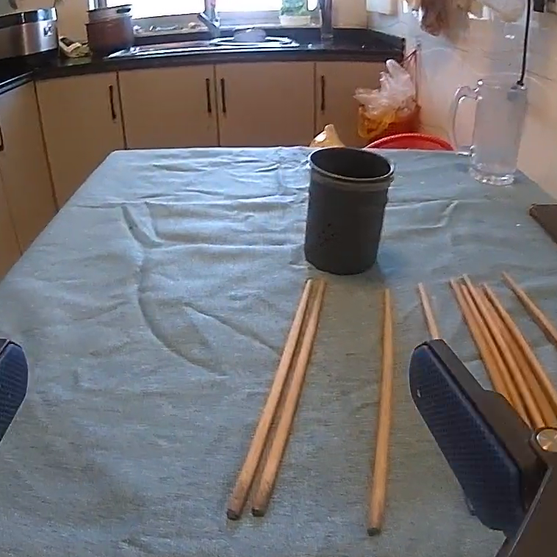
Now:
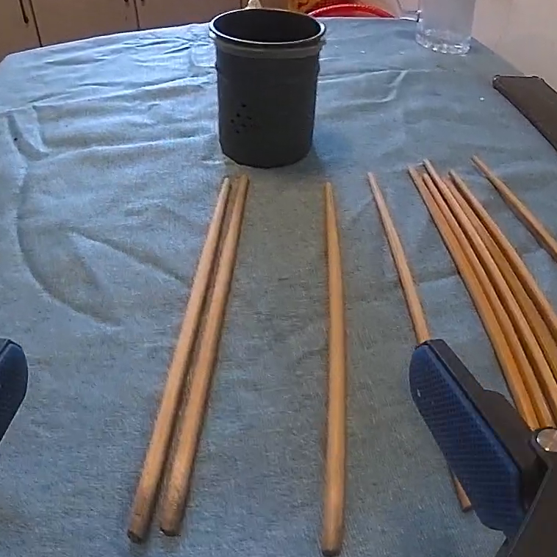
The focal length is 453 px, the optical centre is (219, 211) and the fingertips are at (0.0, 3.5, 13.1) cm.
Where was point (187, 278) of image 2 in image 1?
[278, 348]
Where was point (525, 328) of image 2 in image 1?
[528, 398]
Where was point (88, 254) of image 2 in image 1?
[201, 324]
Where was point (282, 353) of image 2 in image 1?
[346, 403]
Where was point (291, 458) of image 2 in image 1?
[348, 471]
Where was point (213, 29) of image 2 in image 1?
[308, 162]
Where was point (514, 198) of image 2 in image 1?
[533, 305]
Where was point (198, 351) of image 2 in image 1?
[286, 396]
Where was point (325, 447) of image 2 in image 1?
[373, 464]
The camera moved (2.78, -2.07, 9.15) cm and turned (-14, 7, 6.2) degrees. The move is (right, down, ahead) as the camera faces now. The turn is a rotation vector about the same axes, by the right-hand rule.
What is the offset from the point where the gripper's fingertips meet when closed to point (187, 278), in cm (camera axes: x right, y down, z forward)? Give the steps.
In image 1: (278, 348)
Lens distortion: too large to triangulate
Depth by eye ~ 25.5 cm
Right of the camera = (x - centre x) * depth / focal length = (187 - 219) * 25.5 / 453 = -1.8 cm
Down from the camera = (y - centre y) * depth / focal length = (278 - 211) * 25.5 / 453 = 3.8 cm
From the fingertips = (right, down, depth) - fingertips = (-1.8, 3.8, 25.5) - (0.0, 3.5, 13.1) = (-1.8, 0.3, 12.4) cm
Between the fingers? no
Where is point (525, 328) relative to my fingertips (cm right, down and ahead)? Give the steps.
In image 1: (528, 398)
Lens distortion: too large to triangulate
Depth by eye ~ 19.7 cm
Right of the camera ~ 16.4 cm
Down from the camera ~ 6.3 cm
From the fingertips = (right, down, depth) - fingertips = (16.4, 6.3, 19.7) - (0.0, 3.5, 13.1) = (16.4, 2.8, 6.6) cm
Between the fingers? no
